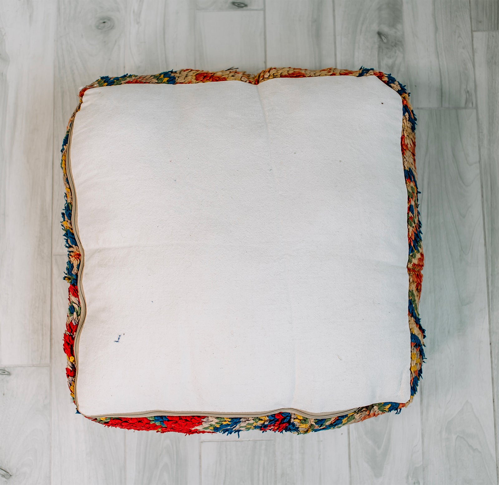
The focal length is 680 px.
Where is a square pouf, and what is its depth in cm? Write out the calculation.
Pixel: (241, 250)
Edge pixels: (174, 430), (309, 73)
Size in pixels = √((309 - 174)² + (430 - 73)²) = 382 px
Real size ≈ 64.0 cm
Depth = focal length × real size / size in pixels = 680 × 64.0 / 382 = 113.9 cm
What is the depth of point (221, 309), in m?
1.107
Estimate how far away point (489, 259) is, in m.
1.419
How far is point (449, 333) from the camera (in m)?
1.405
